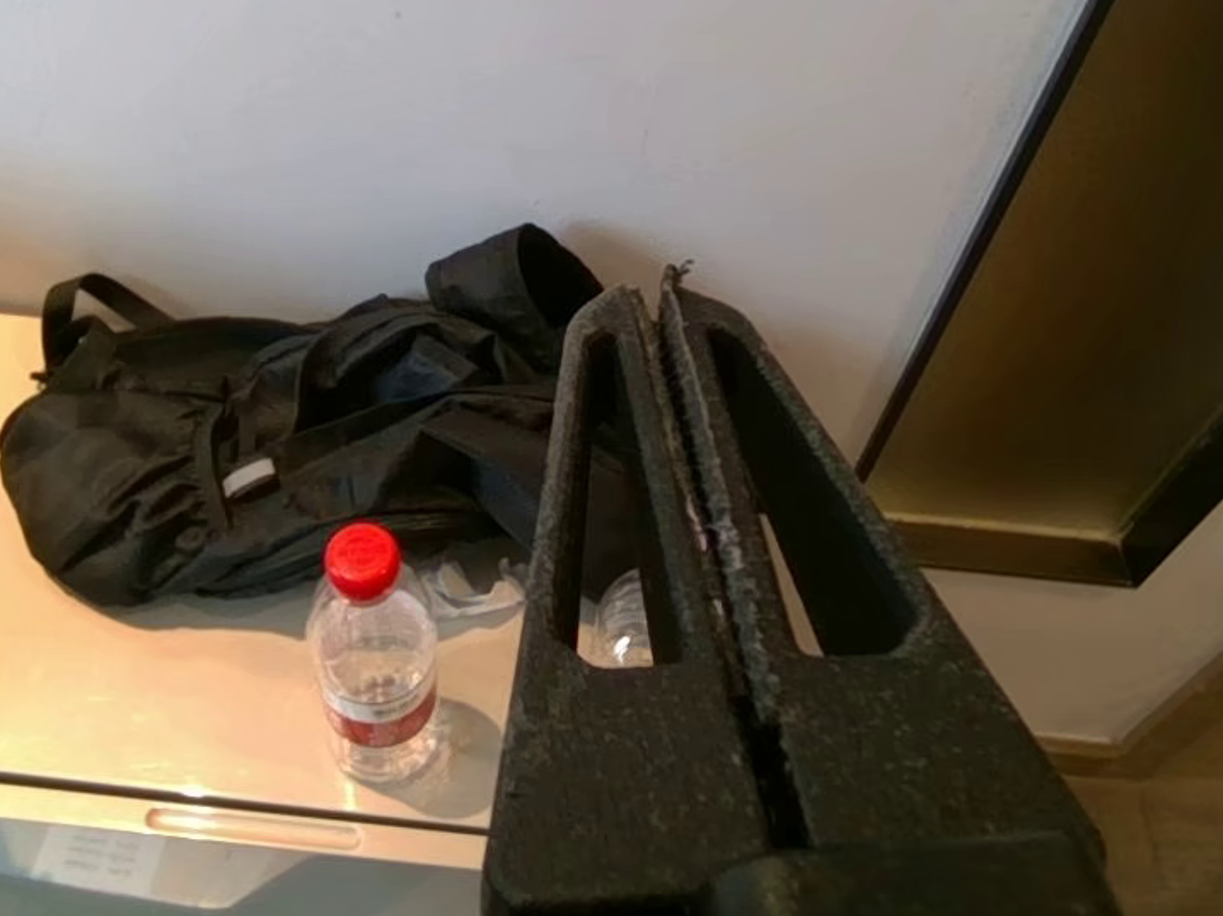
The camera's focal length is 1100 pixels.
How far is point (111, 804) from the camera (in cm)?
65.9
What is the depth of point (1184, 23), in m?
0.644
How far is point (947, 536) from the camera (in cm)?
113.0
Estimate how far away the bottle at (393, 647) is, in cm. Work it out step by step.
Physical span ≈ 6.1 cm
Endpoints: (317, 664), (435, 638)
Span in the image = √((435 - 317)² + (664 - 638)²) = 121 px
Distance from the camera = focal length × physical span / span in the image = 1100 × 6.1 / 121 = 55.5 cm
